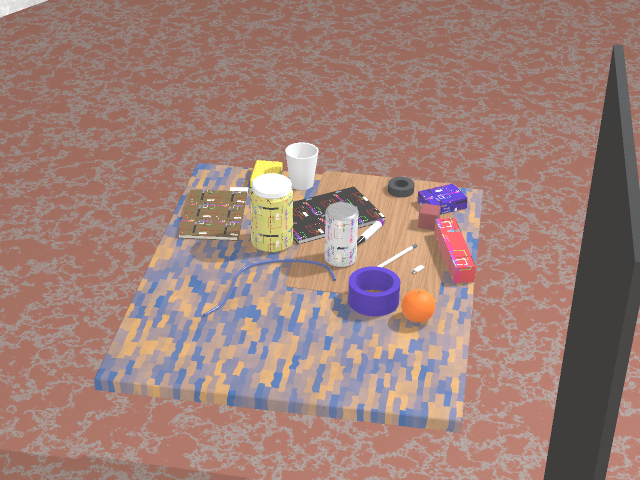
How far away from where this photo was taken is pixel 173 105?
16.468ft

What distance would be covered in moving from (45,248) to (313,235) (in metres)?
1.775

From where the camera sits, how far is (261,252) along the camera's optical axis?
2.583 m

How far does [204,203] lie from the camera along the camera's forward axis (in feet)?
8.932

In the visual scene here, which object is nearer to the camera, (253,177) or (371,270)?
(371,270)

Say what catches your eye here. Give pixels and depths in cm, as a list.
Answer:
- can (341, 234): 249.1 cm

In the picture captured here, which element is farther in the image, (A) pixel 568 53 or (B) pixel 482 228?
(A) pixel 568 53

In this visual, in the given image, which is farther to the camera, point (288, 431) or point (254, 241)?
point (288, 431)

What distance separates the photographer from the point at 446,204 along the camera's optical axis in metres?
2.707

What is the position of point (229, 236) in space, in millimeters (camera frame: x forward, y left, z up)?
(2615, 191, 7)

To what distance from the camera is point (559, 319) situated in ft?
12.683

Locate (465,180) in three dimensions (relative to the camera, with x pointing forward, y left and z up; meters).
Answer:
(4.563, -0.536, 0.219)

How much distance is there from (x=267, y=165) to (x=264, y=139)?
1.978 metres

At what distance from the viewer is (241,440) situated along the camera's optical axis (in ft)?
11.105

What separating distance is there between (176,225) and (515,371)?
4.560ft

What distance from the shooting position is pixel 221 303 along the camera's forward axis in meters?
2.421

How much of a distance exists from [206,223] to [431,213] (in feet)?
1.581

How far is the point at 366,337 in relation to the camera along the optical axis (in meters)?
2.350
